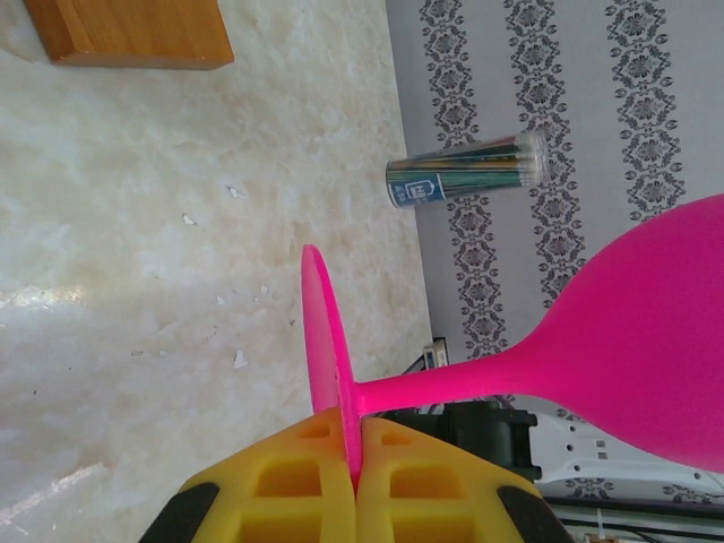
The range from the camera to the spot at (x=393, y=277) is 58.3 centimeters.
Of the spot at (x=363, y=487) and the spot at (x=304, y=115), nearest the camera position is the spot at (x=363, y=487).
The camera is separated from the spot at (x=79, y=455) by 19.5 centimeters.
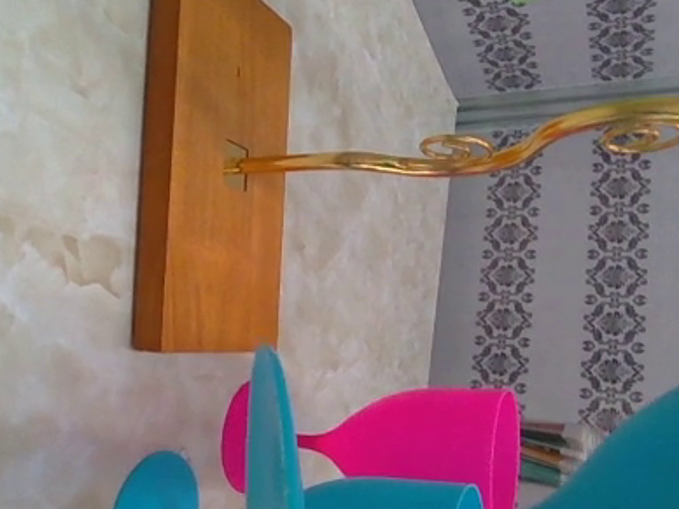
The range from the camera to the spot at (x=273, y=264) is 43.4 centimeters.
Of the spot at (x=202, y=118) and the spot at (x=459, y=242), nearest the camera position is the spot at (x=202, y=118).
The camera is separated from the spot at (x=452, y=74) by 95.1 centimeters.
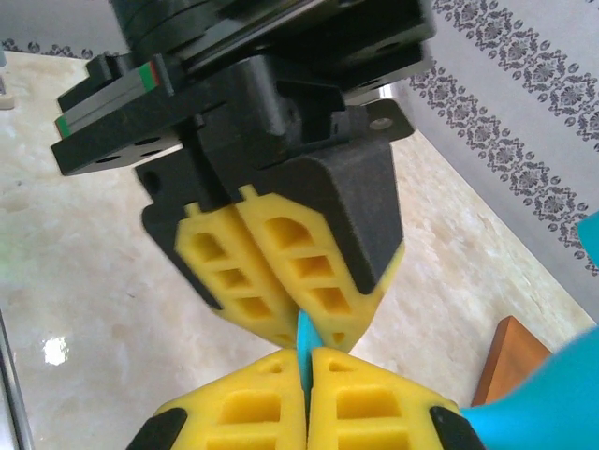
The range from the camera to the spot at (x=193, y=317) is 29.1 centimeters.
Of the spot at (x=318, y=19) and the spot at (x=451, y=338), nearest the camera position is the spot at (x=318, y=19).
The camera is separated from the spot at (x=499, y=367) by 38.4 centimeters.
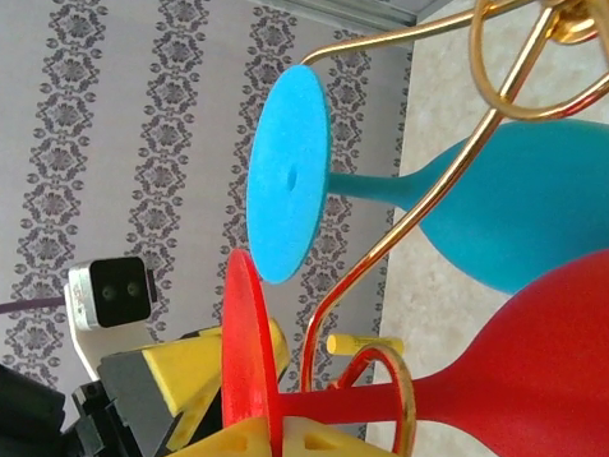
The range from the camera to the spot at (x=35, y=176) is 63.8 centimeters.
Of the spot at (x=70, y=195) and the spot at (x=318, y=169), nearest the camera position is the spot at (x=318, y=169).
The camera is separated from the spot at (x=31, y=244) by 63.4 centimeters.
